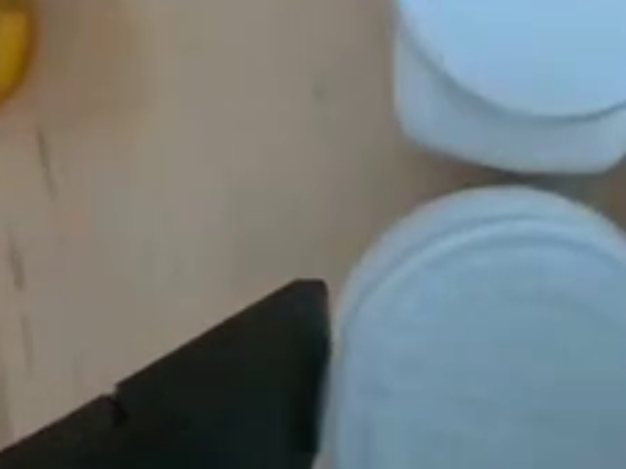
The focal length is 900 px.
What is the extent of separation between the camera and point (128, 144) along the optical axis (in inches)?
7.74

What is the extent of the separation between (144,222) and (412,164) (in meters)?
0.06

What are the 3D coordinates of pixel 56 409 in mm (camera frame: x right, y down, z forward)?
(-52, 36, 203)

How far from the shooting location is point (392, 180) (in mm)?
188

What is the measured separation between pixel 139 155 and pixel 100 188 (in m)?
0.01

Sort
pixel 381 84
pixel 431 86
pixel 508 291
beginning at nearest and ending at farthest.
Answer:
pixel 508 291 < pixel 431 86 < pixel 381 84

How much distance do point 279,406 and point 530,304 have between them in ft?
0.09

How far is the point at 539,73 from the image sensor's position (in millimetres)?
108

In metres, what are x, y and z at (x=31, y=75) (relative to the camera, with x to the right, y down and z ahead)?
(-0.057, -0.034, 0.199)

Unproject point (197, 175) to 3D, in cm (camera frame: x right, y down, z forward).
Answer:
(-2.3, -1.3, 19.5)

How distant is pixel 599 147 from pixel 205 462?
0.250 feet

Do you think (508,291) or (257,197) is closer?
(508,291)

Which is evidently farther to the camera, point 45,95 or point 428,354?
point 45,95

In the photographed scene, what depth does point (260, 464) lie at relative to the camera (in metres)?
0.09

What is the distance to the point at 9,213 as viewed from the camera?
20.2cm

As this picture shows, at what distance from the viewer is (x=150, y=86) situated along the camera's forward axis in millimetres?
195

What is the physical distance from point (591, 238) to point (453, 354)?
18 mm

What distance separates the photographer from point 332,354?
9.9cm

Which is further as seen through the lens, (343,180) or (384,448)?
(343,180)

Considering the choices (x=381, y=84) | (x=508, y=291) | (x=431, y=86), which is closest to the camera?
(x=508, y=291)

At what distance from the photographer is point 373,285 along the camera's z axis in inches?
3.75

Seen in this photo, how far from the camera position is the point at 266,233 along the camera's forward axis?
7.61 inches

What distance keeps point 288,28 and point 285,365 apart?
0.11 metres
